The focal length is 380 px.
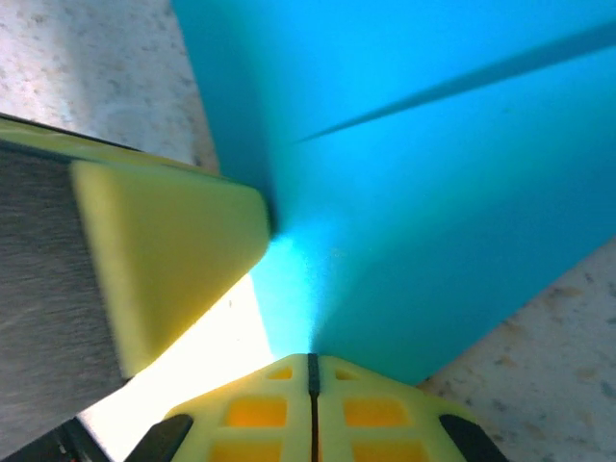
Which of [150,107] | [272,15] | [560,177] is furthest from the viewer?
[150,107]

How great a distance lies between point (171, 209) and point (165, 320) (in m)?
0.02

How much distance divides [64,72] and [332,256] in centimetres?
12.2

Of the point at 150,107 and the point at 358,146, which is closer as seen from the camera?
the point at 358,146

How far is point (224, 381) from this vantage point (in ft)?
0.43

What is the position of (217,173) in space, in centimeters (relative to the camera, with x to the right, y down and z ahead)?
(-2.3, -1.5, 9.4)

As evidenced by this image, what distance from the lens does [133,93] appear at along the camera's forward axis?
0.11 metres

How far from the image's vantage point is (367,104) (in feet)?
0.20

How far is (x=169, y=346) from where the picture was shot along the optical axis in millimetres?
63

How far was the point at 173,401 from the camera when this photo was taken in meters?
0.17

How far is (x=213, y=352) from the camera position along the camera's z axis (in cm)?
12.9

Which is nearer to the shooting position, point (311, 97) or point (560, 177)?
point (560, 177)

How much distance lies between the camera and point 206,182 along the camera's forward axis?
0.07 meters

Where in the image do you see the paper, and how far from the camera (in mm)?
(433, 192), 60 mm

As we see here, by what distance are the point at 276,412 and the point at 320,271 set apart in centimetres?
2.9

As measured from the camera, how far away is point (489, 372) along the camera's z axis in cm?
6.5

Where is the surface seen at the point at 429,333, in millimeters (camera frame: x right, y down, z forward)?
(22, 18, 69)
